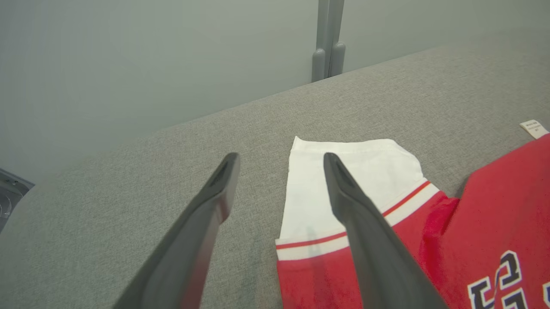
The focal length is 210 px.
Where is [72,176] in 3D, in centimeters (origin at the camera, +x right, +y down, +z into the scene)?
(-28.5, 4.0, 28.4)

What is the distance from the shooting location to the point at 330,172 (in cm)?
9.2

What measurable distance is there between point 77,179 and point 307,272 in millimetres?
321

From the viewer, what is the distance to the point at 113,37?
42.7cm

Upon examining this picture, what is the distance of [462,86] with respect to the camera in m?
0.298

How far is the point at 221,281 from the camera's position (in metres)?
0.182

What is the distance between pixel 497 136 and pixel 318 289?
0.897 feet

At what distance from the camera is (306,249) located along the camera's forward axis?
181mm

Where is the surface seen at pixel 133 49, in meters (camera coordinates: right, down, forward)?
(-0.317, -0.220, 0.458)

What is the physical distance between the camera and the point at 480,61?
338 millimetres

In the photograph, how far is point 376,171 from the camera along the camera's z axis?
212 mm

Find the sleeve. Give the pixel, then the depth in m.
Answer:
[312,195], 0.212 m

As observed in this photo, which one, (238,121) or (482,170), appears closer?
(482,170)

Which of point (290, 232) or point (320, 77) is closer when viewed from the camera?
point (290, 232)

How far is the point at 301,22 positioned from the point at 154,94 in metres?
0.430

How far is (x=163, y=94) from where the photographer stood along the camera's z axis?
562 millimetres

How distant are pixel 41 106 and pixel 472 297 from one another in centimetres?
80.0

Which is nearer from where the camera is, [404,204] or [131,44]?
[404,204]

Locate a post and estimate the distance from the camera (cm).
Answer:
(327, 38), 60.6 cm
